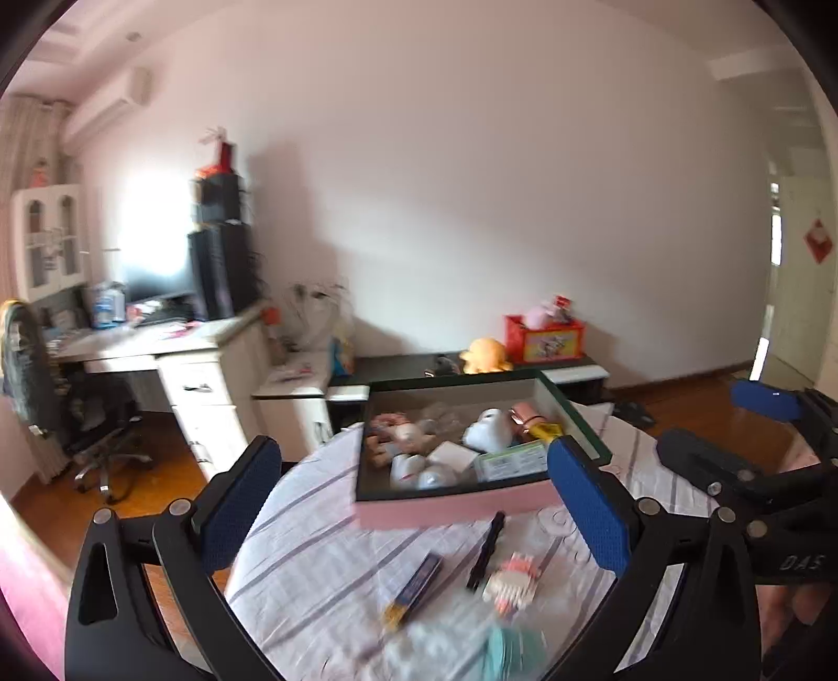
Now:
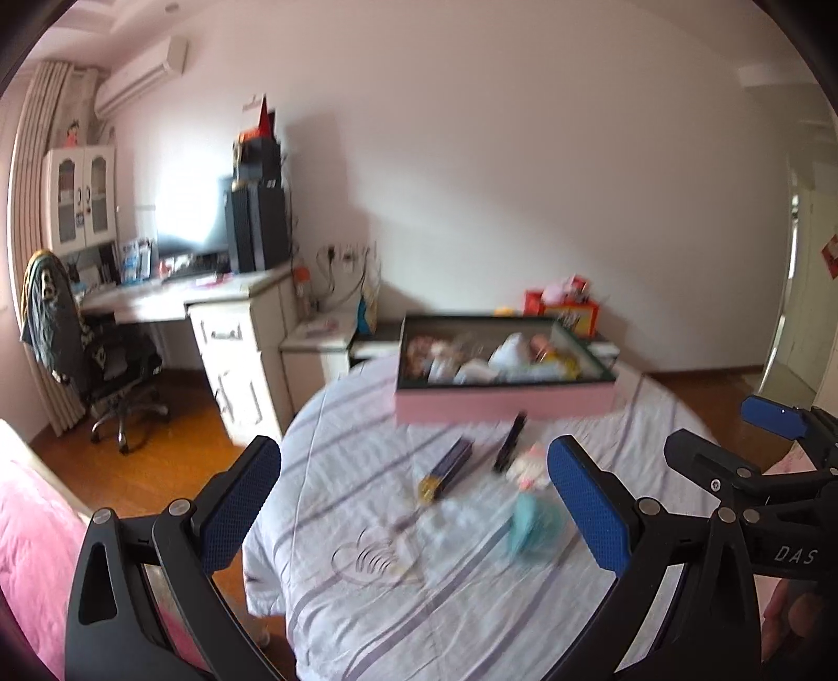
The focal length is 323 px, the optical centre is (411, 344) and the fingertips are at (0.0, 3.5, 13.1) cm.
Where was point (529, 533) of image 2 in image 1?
[504, 665]
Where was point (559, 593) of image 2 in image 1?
out of view
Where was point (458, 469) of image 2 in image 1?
[427, 589]
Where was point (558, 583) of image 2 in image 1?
out of view
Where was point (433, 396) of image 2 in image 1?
[398, 503]
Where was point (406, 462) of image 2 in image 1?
[370, 580]
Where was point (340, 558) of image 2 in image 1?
out of view
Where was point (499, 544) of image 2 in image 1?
[472, 672]
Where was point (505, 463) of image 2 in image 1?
[481, 578]
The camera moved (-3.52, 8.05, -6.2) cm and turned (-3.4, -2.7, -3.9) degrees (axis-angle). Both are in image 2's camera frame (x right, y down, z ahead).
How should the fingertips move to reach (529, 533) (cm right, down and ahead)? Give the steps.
Match in image 1: (504, 665)
Lens distortion: too large to triangulate
Depth by eye ~ 20.1 cm
Right of the camera ~ 8.9 cm
Down from the camera ~ 14.2 cm
From the fingertips = (right, down, depth) - fingertips = (8.9, 14.2, 20.1) - (0.0, 3.5, 13.1) = (8.9, 10.7, 7.0) cm
Between the fingers? no
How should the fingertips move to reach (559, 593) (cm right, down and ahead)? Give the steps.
Match in image 1: out of view, so can't triangulate
Depth by eye ~ 16.5 cm
Right of the camera ~ 10.9 cm
Down from the camera ~ 18.3 cm
From the fingertips = (right, down, depth) - fingertips = (10.9, 18.3, 16.5) - (0.0, 3.5, 13.1) = (10.9, 14.8, 3.4) cm
Between the fingers? no
